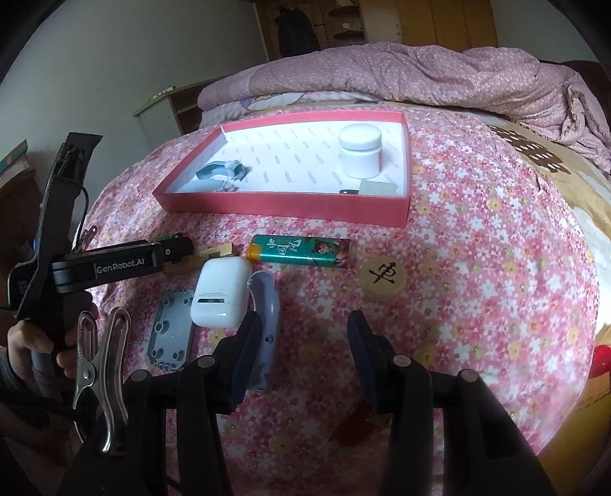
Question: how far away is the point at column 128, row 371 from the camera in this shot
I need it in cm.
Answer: 14.2

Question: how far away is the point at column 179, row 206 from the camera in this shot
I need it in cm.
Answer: 24.1

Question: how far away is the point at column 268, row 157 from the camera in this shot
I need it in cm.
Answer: 27.5

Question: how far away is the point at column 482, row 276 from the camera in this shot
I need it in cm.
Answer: 13.3

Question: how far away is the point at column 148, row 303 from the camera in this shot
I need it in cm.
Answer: 18.3

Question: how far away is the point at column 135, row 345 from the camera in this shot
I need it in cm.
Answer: 15.7

